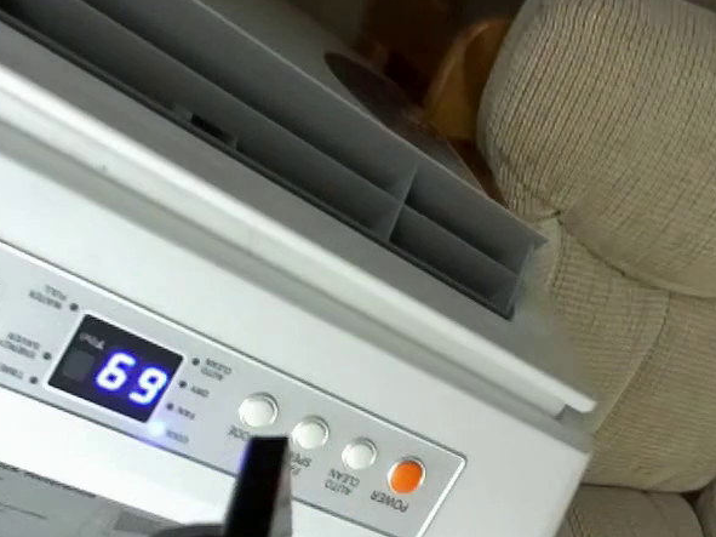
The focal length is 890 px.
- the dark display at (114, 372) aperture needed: 0.04 m
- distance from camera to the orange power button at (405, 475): 0.39 m
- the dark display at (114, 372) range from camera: 0.33 m
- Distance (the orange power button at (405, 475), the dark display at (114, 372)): 0.13 m
